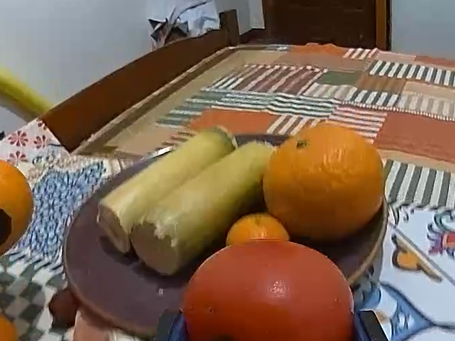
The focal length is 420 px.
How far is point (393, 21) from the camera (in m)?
1.85
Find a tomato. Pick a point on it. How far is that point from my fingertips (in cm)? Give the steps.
Where the fingertips would meet: pixel (268, 336), depth ≈ 12.9 cm
Tomato: pixel (268, 318), depth ≈ 10.2 cm
Ahead = object depth - fingertip depth = 10.2 - 12.9 = -2.7 cm
Right of the fingertips ≈ 0.0 cm
Down from the fingertips ≈ -1.2 cm
Distance = √(ahead² + right² + down²) = √((-2.7)² + 0.0² + (-1.2)²) = 3.0 cm
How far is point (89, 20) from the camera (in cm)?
147.7
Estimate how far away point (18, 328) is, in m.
0.21
